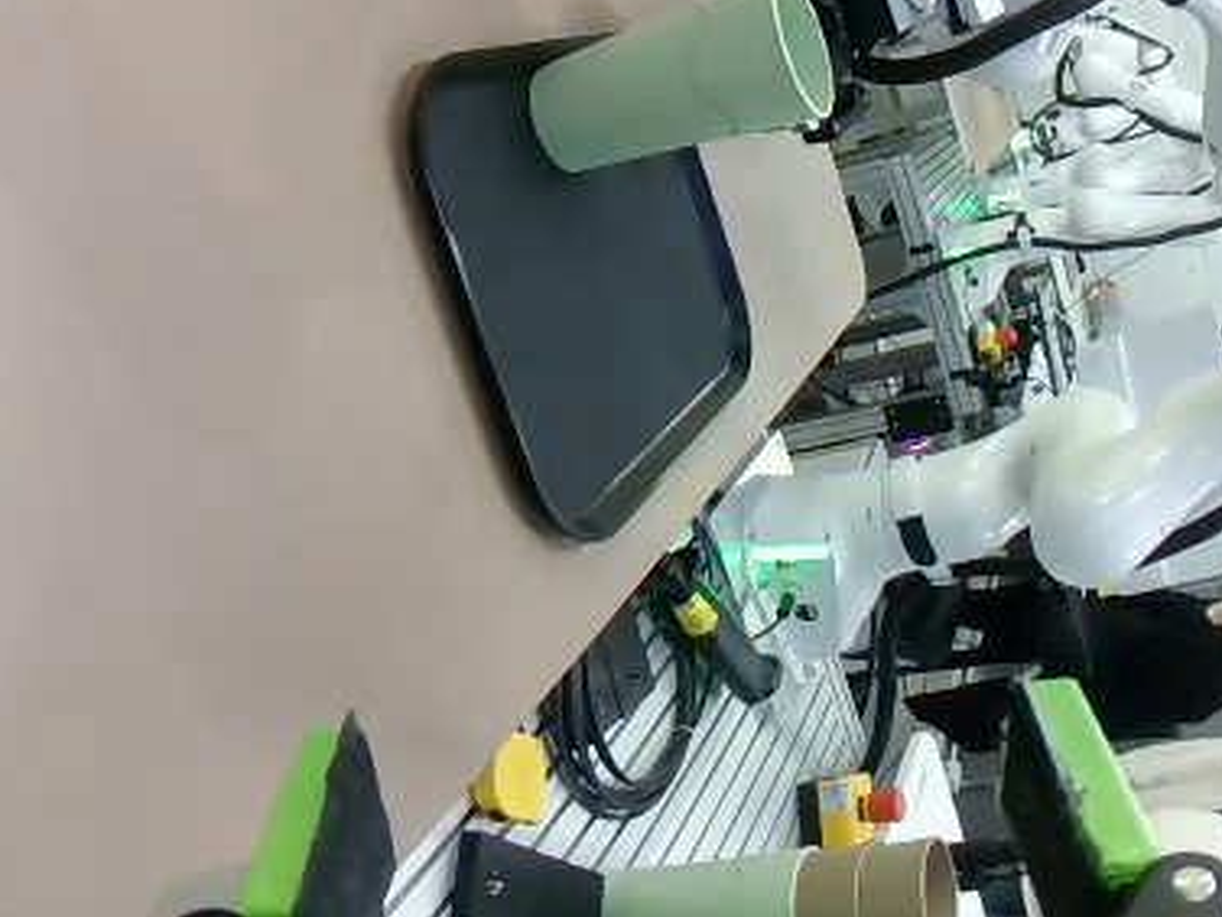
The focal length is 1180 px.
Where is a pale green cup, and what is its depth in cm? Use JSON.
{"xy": [736, 63], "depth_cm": 59.7}
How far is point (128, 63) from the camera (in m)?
0.393
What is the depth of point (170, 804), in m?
0.335
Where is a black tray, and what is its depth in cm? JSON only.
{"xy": [599, 300], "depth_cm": 68.6}
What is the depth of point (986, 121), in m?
2.735
